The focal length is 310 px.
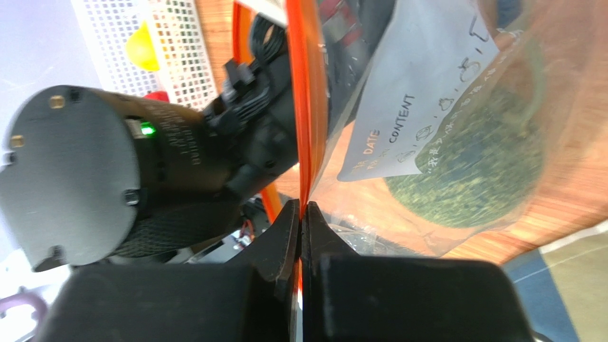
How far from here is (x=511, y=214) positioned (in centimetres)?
29.3

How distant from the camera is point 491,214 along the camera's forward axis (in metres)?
0.300

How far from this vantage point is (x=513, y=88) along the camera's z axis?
257mm

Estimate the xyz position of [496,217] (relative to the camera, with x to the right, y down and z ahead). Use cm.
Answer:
(19.4, 4.7, 30.0)

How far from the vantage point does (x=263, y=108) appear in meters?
0.148

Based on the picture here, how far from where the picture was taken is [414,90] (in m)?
0.161

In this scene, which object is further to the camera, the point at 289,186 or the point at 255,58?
the point at 289,186

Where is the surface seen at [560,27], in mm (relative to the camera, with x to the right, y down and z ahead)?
(197, -107, 229)

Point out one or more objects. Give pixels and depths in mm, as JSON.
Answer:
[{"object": "white label", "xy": [413, 92], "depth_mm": 161}]

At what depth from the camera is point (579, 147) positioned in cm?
24.6

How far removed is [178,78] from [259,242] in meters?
0.444

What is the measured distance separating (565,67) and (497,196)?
119 millimetres

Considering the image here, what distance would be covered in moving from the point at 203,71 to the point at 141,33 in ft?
0.438

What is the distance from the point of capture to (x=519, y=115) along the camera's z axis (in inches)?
10.30

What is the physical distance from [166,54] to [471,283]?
1.615ft

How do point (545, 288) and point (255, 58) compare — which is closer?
point (255, 58)

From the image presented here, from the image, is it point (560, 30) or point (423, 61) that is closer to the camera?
point (423, 61)

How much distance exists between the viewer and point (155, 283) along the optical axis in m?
0.033
